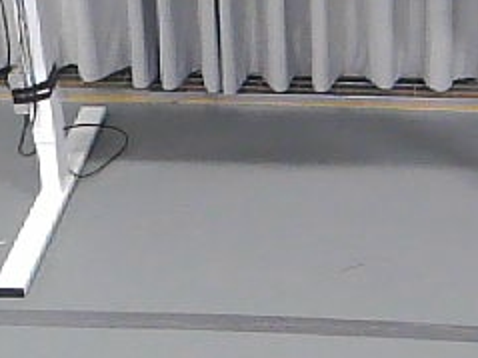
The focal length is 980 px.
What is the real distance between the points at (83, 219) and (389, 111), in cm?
83.0
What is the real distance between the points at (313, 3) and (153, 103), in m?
0.486
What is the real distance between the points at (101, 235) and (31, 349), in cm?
40.3
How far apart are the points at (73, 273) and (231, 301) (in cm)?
35.9
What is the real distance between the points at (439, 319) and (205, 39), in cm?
99.1
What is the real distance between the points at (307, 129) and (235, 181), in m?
0.265
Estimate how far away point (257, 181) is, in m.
2.202
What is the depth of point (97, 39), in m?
2.567
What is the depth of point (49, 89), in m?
2.062
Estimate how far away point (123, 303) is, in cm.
196.0
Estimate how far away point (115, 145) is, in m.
2.373
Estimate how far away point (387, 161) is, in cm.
231.9
